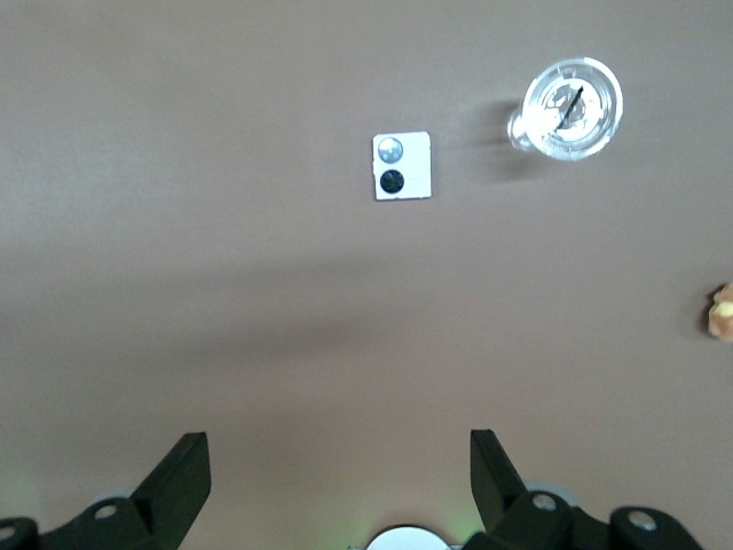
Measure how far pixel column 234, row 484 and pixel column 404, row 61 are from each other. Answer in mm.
676 mm
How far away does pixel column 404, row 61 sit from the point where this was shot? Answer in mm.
563 mm
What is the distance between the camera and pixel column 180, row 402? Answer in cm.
68.2 cm
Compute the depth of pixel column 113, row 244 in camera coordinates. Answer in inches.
25.1 in
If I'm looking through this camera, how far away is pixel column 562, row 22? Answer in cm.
54.2 cm
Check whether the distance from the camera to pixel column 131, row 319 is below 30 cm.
nope
